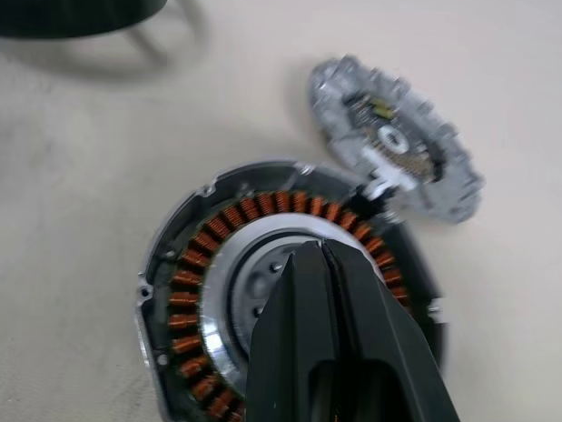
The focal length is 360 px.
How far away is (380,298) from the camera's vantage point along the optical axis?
0.223 feet

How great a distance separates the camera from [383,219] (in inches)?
5.11

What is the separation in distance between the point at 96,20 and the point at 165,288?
90mm

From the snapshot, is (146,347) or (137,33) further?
(137,33)

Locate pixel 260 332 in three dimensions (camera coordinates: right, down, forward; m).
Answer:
(-0.004, 0.023, 0.067)

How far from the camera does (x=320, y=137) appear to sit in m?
0.165

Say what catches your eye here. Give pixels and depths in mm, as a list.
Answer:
- motor housing [188, 294]: 101 mm

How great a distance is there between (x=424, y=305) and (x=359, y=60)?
0.133 m

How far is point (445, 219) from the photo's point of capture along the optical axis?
143 millimetres

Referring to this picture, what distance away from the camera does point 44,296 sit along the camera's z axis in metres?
0.105

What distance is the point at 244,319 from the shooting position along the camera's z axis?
0.332 feet

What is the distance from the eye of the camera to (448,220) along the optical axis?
144 mm

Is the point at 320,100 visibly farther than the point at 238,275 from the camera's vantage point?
Yes

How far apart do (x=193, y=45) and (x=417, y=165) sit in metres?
0.114

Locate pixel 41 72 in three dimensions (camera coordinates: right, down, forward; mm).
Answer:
(-91, -52, 133)

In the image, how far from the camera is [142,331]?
0.087m

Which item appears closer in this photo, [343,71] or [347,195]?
[347,195]

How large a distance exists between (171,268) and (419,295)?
82 mm
